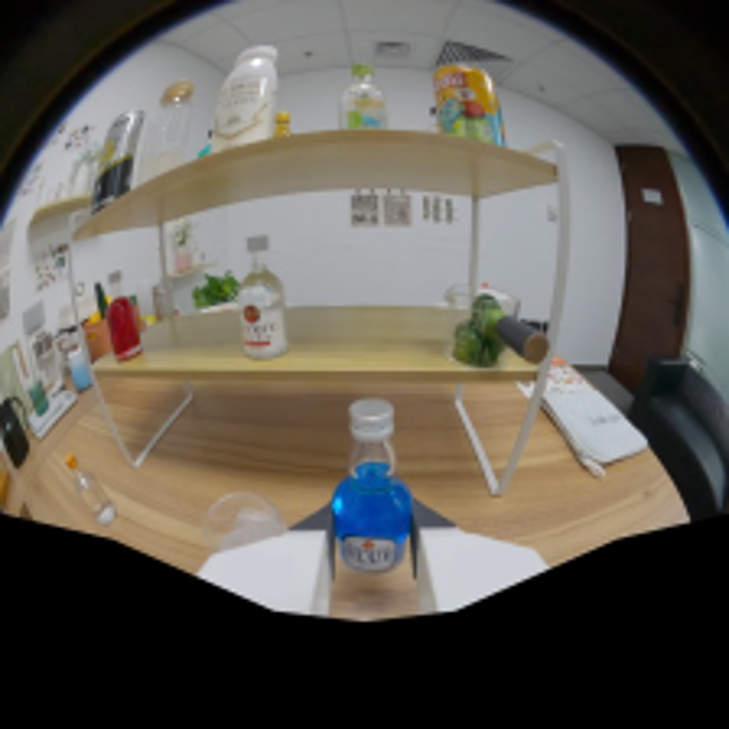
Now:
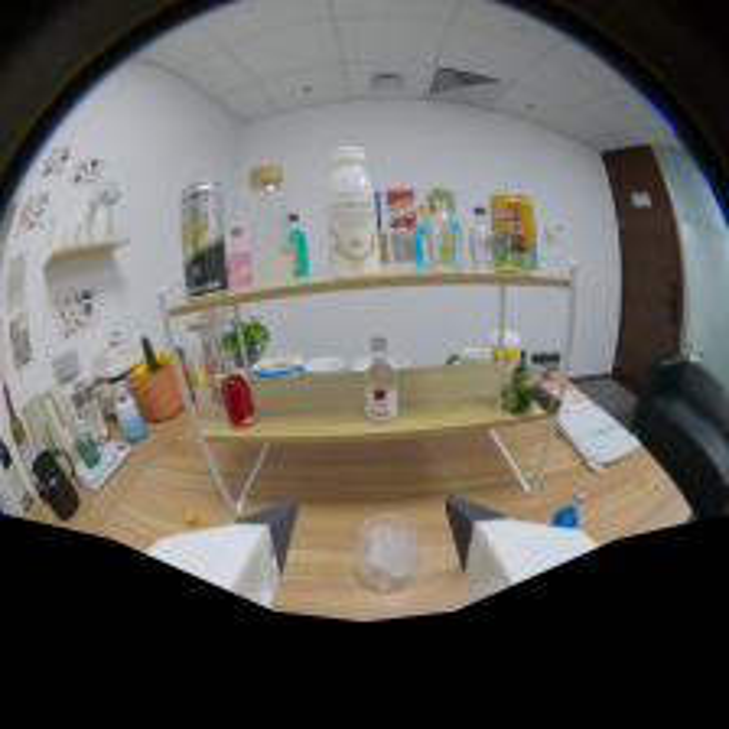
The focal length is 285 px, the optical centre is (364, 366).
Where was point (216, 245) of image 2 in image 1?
[121, 163]
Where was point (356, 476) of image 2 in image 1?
[269, 440]
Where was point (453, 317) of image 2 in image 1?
[444, 286]
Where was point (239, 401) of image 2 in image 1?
[122, 329]
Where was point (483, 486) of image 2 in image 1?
[430, 474]
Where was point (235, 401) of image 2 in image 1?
[119, 329]
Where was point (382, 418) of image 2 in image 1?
[260, 349]
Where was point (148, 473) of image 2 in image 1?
[81, 421]
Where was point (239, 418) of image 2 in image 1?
[122, 348]
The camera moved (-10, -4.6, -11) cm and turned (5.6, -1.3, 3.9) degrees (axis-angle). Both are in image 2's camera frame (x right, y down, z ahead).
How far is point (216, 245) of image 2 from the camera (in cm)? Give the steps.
In image 1: (121, 163)
Lens distortion: too large to triangulate
Depth by eye ≈ 27.0 cm
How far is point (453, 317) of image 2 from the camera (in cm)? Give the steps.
In image 1: (444, 286)
Lens distortion: small
With the camera's turn undone = (444, 286) rotated by (-5.6, 1.3, -3.9) degrees = (444, 310)
Disparity in x = 444 - 453 = -9 px, too small to triangulate
Depth by eye ≈ 208.5 cm
